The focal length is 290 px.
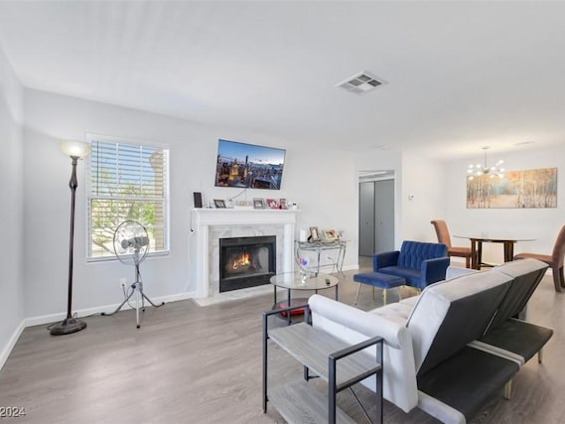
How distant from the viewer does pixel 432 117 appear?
3.81 m

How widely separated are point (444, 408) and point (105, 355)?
8.41 ft

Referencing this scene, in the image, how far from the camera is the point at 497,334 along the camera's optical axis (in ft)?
7.05

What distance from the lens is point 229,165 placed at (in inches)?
170

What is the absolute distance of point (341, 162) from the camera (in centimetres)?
584

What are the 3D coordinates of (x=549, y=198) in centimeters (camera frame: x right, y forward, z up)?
(529, 556, 27)

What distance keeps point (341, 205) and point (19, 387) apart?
5045 mm

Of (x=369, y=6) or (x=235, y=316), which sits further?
(x=235, y=316)

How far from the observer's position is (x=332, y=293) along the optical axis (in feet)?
14.1

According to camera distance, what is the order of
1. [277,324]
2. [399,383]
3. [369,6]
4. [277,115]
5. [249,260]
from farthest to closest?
[249,260] > [277,115] > [277,324] > [369,6] > [399,383]

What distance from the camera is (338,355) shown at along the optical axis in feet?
4.06

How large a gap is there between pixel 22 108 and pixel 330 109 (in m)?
3.34

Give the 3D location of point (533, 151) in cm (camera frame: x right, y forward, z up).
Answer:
(515, 576, 124)

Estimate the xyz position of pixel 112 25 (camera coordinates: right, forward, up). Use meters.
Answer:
(-1.19, 2.03, 1.31)

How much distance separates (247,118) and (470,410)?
3635 mm

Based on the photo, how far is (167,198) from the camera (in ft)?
12.7

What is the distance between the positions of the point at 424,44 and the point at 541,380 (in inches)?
104

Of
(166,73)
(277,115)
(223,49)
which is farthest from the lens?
(277,115)

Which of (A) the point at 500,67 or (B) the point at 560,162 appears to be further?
(B) the point at 560,162

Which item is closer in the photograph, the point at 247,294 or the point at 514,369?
the point at 514,369

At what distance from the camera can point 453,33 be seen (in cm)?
201

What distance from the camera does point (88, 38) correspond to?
217 centimetres

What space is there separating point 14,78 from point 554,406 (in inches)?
198
